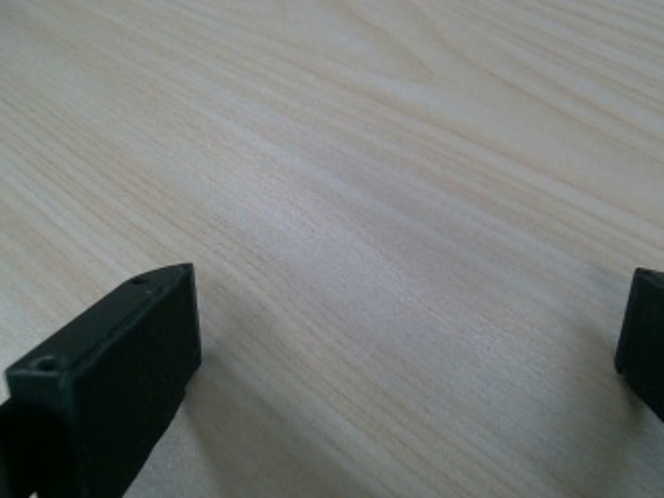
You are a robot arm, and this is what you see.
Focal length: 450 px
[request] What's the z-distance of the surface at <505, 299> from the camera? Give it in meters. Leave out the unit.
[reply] 0.104
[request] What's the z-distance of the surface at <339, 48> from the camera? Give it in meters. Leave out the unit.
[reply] 0.144
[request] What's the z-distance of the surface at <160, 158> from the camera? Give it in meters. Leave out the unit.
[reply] 0.128
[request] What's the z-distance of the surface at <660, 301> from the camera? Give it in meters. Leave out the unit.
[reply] 0.072
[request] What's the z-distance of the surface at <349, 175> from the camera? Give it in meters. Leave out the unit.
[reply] 0.122
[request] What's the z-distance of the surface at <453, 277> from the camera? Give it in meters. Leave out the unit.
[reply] 0.107
